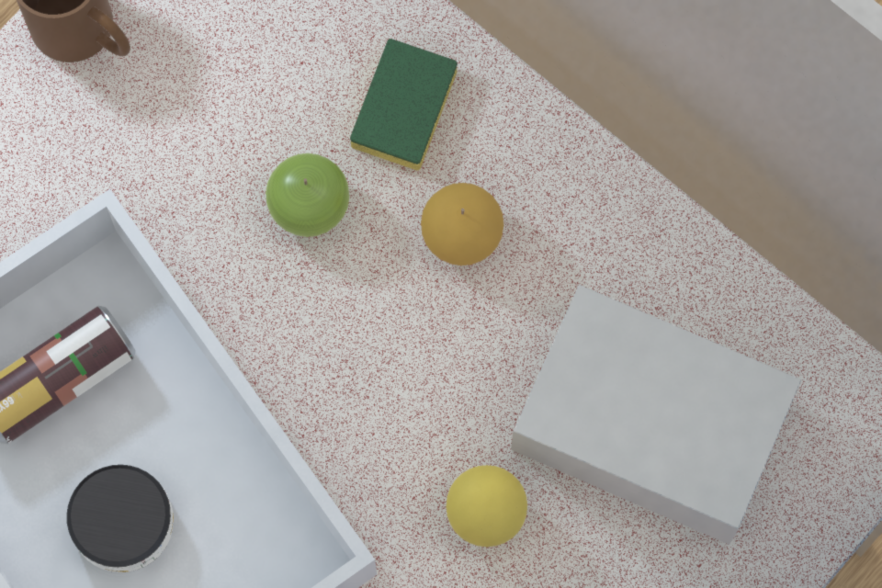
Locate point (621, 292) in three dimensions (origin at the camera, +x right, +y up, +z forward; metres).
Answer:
(0.153, 0.001, 2.352)

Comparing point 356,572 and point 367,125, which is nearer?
point 356,572

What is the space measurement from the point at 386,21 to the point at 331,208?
0.20 meters

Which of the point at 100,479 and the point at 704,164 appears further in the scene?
the point at 704,164

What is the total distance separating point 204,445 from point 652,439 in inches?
14.76

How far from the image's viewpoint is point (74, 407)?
2323 millimetres

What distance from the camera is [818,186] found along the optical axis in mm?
2270

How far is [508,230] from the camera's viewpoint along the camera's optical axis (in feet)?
7.76

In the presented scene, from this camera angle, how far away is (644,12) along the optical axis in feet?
7.34

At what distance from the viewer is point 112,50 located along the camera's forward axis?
2374 millimetres

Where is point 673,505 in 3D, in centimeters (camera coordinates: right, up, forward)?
(18.8, -17.1, 224.7)

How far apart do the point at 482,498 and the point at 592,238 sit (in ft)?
0.87

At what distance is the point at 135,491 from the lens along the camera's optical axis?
226.9 centimetres

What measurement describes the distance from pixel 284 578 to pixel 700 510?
34.7 cm

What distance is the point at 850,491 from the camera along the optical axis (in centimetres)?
230.8

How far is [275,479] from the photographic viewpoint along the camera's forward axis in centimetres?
230.7
